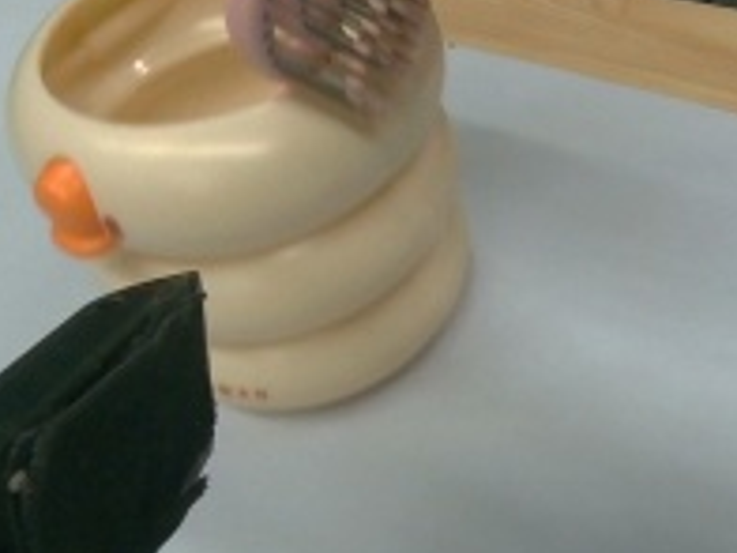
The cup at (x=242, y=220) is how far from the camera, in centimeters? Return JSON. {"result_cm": 17.4}
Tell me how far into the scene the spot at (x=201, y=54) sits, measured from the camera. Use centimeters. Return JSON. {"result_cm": 24.1}
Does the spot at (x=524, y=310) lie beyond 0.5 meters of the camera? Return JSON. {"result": false}
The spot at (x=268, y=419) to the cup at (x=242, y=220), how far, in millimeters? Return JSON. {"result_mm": 81}
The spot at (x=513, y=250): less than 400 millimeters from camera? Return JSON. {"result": true}
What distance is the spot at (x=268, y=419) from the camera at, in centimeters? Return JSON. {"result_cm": 23.6}
